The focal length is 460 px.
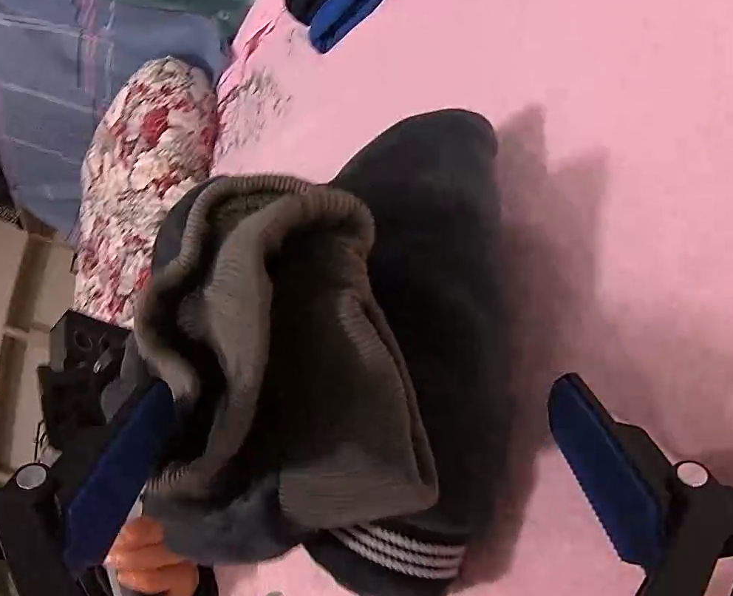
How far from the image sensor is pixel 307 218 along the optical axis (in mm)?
102

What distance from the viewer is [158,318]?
10.2cm

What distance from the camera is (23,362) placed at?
1.959m

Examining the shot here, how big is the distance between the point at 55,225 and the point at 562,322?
1848 mm

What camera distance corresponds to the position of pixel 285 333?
0.353 feet

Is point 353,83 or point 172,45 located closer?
point 353,83

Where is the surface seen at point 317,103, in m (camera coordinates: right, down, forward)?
(-0.042, -0.165, 0.362)

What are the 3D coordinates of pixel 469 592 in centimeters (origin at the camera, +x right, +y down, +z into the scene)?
(3.5, 10.3, 13.2)

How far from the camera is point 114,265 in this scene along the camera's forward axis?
2.118 feet

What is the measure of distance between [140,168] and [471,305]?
697 millimetres

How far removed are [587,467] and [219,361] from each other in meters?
0.086

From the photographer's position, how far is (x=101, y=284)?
71.9 cm

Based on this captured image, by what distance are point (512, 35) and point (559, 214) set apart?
0.321 ft

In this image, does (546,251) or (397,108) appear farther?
(397,108)

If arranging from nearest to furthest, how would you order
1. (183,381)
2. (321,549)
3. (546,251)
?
(183,381) → (321,549) → (546,251)

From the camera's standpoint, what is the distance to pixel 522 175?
0.524 ft

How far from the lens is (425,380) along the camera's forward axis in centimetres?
12.5
